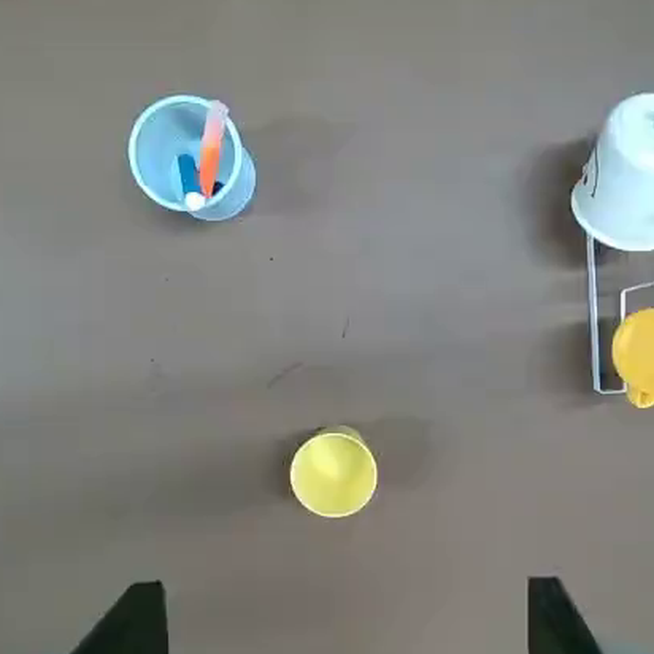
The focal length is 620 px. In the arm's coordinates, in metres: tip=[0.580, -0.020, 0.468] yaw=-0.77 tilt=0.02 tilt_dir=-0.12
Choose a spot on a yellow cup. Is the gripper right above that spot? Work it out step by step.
Yellow cup: at (334, 472)
Where the gripper would land: (372, 373)
Gap right in the image ~ -0.037 m
Gap up in the image ~ -0.092 m
Image right, in the arm's axes = (cos(yaw), sin(yaw)) = (cos(-0.77), sin(-0.77)) = (0.718, -0.696)
Image up, in the arm's axes = (-sin(yaw), cos(yaw)) = (0.696, 0.718)
Move = gap right * image right + gap up * image up = -0.037 * (0.718, -0.696) + (-0.092) * (0.696, 0.718) = (-0.091, -0.040) m
New position = tip + move = (0.580, -0.020) + (-0.091, -0.040) = (0.489, -0.060) m
Distance to move = sqrt((-0.091)**2 + (-0.040)**2) = 0.099 m
Lined up (within 0.02 m)? 0.099 >= 0.02, so no
